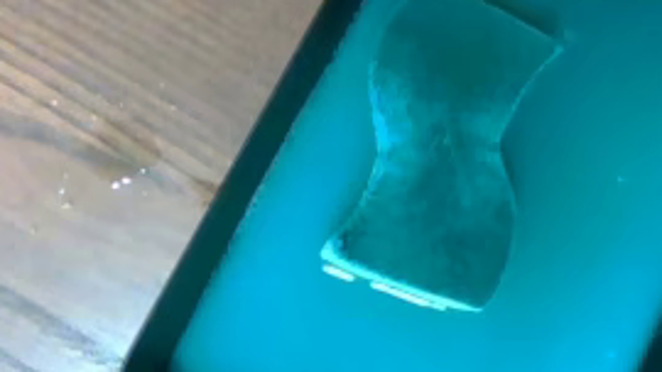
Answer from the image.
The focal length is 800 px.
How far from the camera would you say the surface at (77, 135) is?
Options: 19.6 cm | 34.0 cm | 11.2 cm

34.0 cm

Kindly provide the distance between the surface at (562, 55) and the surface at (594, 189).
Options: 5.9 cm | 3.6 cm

5.9 cm

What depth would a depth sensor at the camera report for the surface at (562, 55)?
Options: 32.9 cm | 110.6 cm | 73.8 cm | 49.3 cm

32.9 cm

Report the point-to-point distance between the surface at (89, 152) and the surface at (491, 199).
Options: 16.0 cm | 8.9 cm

16.0 cm

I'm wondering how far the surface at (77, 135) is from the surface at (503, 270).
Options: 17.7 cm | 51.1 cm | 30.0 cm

17.7 cm

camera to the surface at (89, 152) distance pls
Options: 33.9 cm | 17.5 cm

33.9 cm

